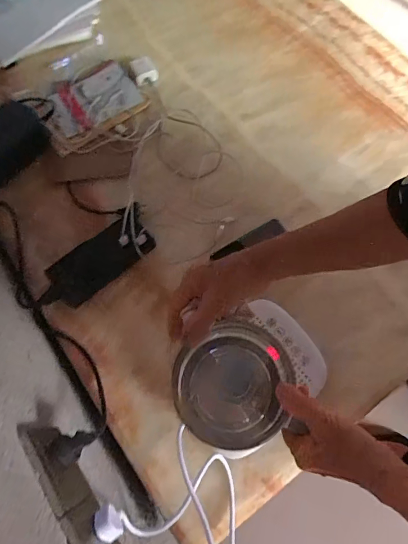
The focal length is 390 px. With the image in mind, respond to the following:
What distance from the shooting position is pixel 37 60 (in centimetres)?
82.3

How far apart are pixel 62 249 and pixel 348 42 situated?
0.720 meters

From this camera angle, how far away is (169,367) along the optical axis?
0.630 metres

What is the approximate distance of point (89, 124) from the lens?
0.741m

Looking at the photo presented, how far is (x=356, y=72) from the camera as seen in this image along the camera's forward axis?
77.0cm

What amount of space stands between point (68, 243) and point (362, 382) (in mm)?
546

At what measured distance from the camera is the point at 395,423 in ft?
4.201

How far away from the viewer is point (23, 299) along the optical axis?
65.2 cm

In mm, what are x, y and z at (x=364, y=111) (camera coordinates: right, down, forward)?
(314, -314, 742)

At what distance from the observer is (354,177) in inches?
27.10

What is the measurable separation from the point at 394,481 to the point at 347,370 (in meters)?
0.307

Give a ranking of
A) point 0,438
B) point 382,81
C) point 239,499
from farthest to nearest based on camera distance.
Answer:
point 382,81, point 239,499, point 0,438

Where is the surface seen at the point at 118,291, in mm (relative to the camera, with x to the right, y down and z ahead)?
(-141, 31, 646)

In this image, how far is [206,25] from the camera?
2.665 ft

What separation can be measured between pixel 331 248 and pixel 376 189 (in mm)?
391

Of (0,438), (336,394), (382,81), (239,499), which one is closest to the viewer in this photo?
(0,438)

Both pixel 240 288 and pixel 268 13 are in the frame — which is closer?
pixel 240 288

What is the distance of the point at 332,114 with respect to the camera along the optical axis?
2.442 feet

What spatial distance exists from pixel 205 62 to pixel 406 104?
0.411 meters

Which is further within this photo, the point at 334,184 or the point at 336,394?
the point at 334,184

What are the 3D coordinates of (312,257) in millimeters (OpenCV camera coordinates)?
(103, -14, 366)

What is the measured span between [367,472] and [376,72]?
2.480 feet

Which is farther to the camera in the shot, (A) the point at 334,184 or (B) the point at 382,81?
(B) the point at 382,81
